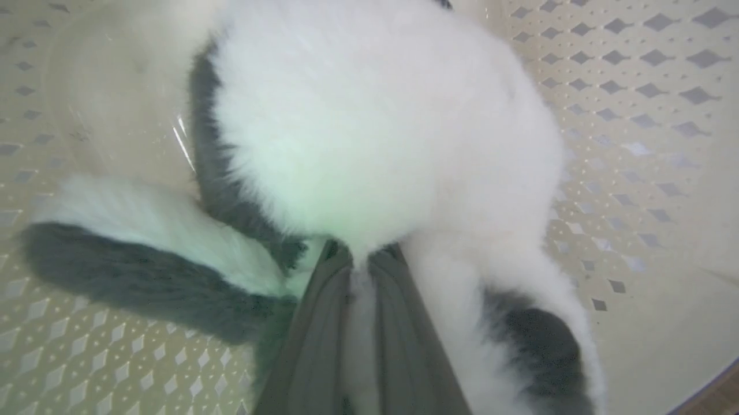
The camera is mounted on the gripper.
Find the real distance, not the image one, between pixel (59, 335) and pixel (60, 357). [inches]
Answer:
0.4
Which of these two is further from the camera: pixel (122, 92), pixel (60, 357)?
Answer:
pixel (122, 92)
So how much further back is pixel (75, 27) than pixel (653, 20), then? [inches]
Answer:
0.9
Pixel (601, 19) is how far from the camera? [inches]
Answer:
4.8
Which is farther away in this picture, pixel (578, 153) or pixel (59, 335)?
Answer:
pixel (578, 153)
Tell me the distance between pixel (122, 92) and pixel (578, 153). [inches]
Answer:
10.2
